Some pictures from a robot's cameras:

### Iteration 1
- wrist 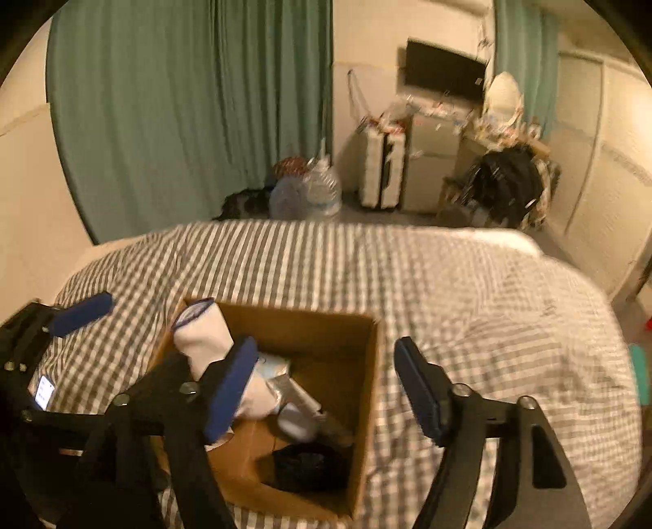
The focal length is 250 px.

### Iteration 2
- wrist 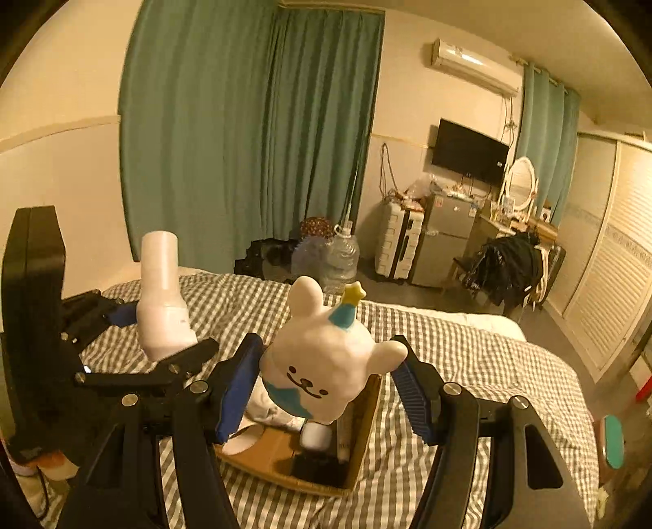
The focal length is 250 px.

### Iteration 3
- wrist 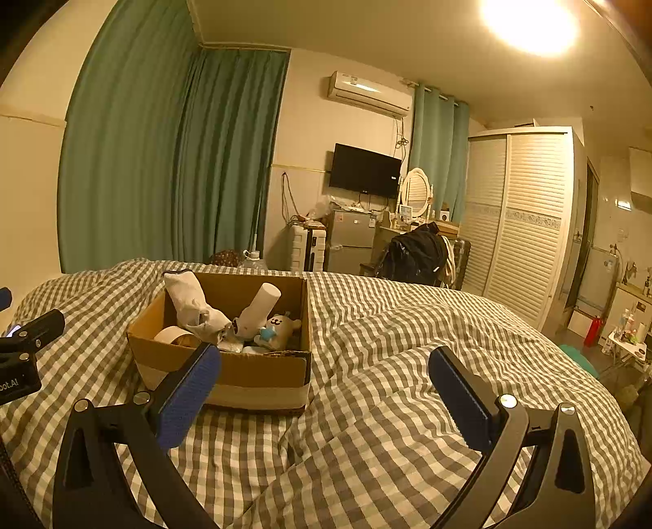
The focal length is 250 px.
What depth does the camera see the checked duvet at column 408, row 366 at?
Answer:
Roughly 30.4 cm.
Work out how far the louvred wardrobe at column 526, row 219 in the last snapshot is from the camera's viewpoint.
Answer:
The camera is 183.9 cm from the louvred wardrobe at column 526, row 219 in the last snapshot.
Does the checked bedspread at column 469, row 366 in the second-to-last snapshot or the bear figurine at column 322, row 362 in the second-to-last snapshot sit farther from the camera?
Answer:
My answer is the checked bedspread.
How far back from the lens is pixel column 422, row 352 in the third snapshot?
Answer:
34.3 cm, roughly.
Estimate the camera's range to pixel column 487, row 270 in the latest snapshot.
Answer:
I'd estimate 236.6 cm.
